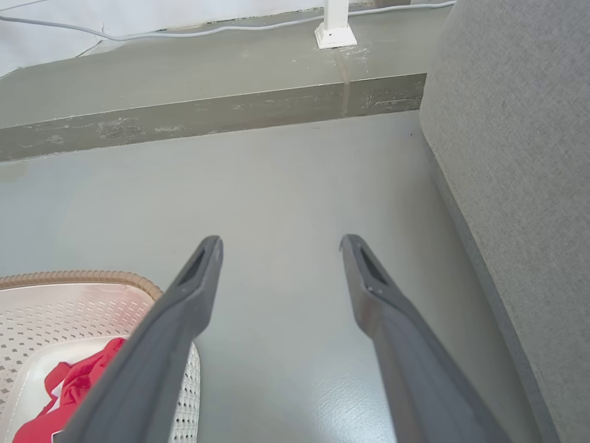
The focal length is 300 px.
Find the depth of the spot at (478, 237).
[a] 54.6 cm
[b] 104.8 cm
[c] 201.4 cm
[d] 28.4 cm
[d]
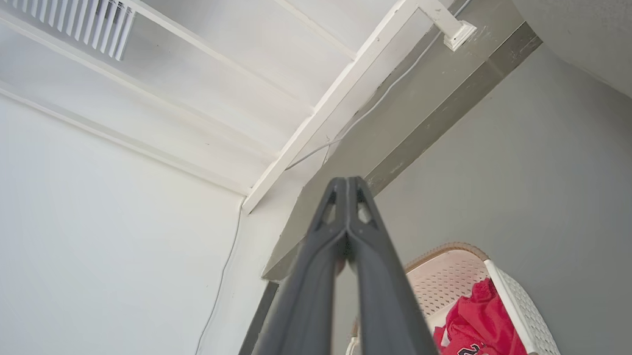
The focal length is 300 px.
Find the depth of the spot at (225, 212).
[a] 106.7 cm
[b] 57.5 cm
[a]
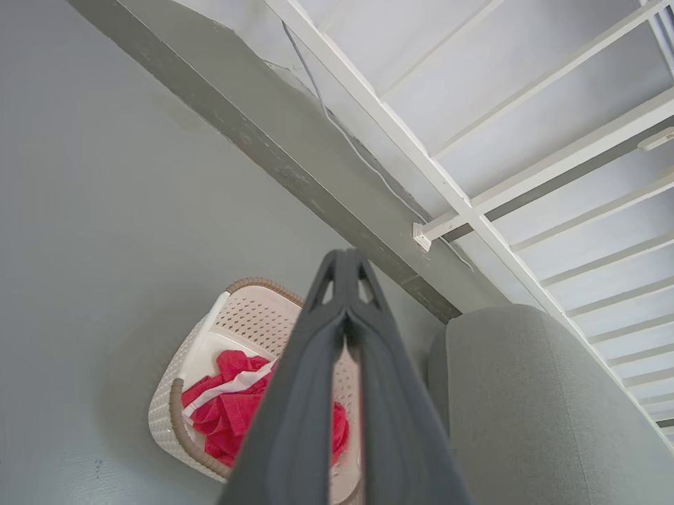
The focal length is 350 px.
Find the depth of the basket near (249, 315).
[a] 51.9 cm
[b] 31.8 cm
[a]
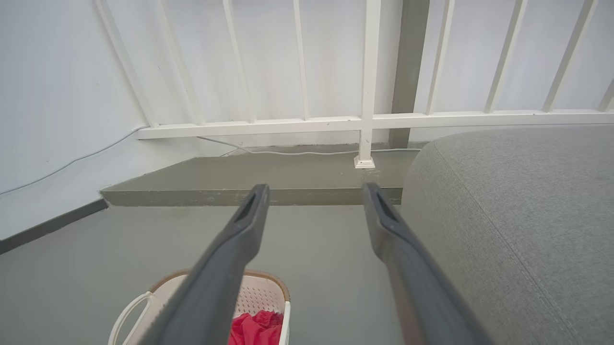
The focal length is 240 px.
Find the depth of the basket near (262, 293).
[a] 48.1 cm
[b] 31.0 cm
[a]
